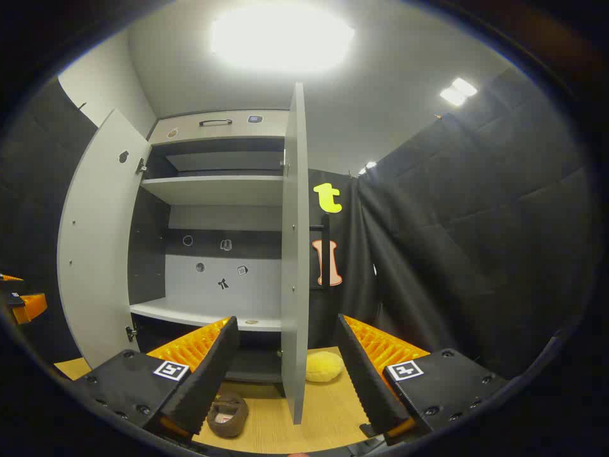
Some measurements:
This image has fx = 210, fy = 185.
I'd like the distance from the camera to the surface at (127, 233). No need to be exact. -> Around 42 cm
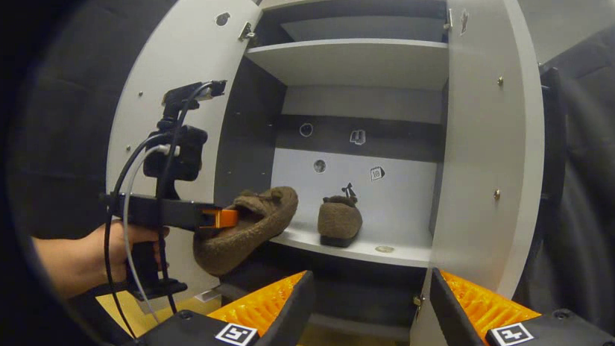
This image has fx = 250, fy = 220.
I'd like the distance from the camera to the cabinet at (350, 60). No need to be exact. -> Around 50 cm
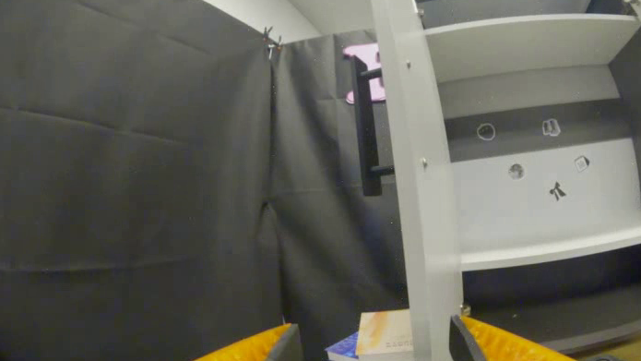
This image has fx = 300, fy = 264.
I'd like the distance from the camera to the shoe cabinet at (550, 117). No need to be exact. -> Around 54 cm
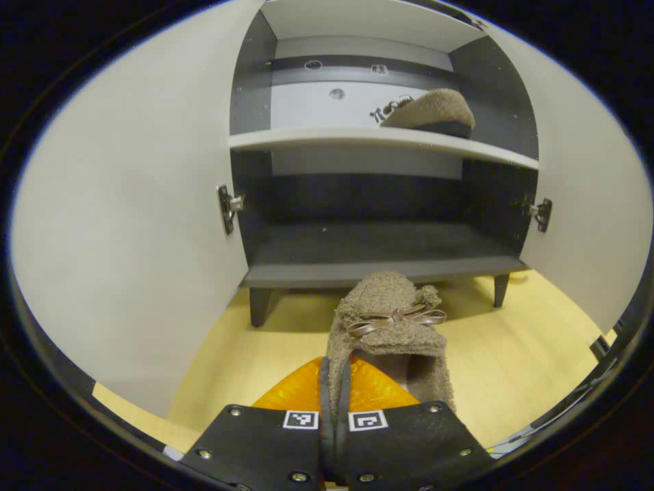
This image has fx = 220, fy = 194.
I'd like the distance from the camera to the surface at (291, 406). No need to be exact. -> Around 7 cm
